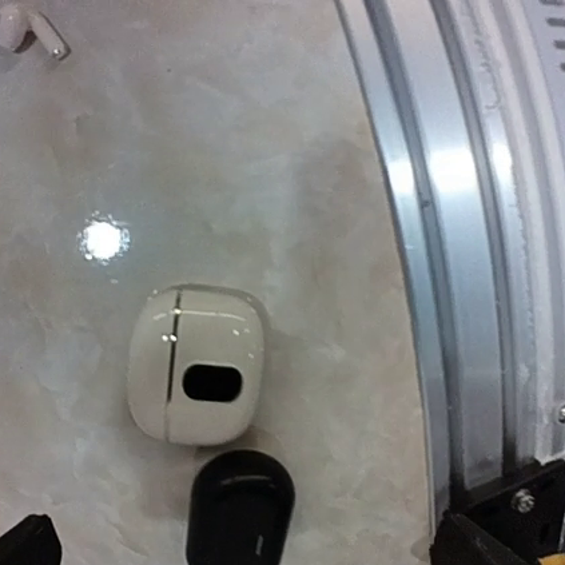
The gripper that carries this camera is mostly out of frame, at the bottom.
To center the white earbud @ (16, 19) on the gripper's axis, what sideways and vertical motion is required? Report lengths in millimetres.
82 left; 130 up
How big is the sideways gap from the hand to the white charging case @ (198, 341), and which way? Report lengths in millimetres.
14 left
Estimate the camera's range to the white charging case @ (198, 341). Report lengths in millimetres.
140
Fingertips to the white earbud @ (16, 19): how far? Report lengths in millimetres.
181
